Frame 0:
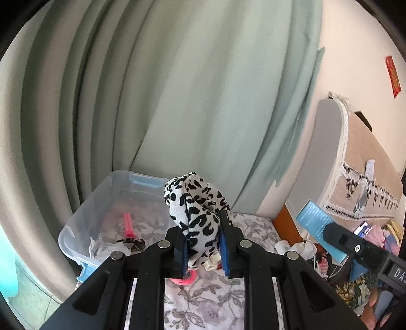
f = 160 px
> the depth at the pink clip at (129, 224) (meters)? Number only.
0.422
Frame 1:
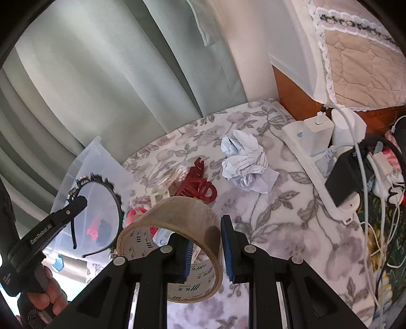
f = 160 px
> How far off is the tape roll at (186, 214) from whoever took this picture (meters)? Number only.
0.103
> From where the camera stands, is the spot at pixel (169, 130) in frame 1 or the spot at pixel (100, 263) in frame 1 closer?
spot at pixel (100, 263) in frame 1
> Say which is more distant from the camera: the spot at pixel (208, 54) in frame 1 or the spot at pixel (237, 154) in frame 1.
spot at pixel (208, 54) in frame 1
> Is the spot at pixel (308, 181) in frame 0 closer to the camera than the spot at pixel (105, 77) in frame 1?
No.
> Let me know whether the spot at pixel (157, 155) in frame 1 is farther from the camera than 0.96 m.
No.
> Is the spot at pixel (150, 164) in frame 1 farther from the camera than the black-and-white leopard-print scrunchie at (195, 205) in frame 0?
Yes.
